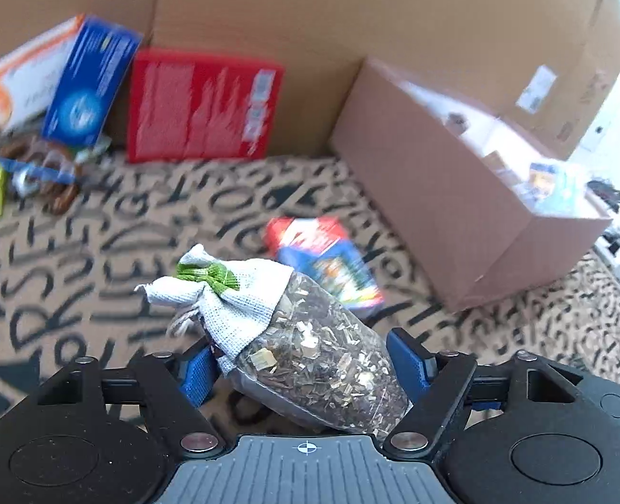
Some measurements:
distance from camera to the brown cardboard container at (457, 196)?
~26.5 cm
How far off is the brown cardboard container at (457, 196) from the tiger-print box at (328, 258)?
~11.5 cm
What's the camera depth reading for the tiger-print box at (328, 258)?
~25.9 cm
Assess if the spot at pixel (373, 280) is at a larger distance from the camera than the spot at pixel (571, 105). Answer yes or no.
no
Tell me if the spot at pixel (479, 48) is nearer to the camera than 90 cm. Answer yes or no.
yes
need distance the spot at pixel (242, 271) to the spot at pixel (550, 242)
~26.7 cm
